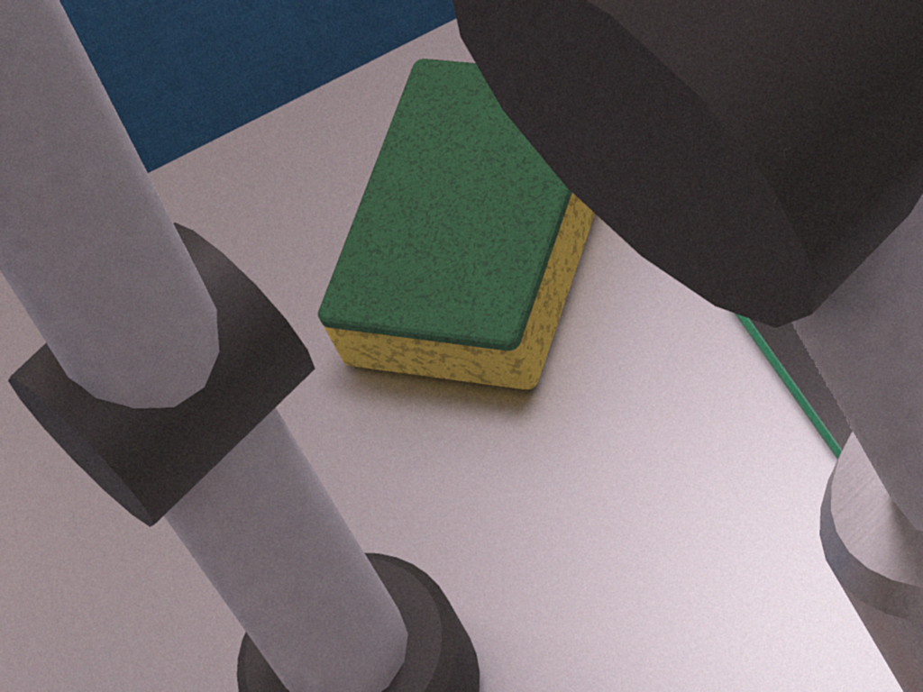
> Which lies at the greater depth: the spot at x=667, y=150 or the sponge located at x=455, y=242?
the sponge located at x=455, y=242
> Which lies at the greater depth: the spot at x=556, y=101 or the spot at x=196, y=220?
the spot at x=196, y=220
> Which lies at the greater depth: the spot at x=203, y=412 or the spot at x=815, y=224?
the spot at x=203, y=412
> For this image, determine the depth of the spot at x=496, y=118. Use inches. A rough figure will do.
approximately 39 inches
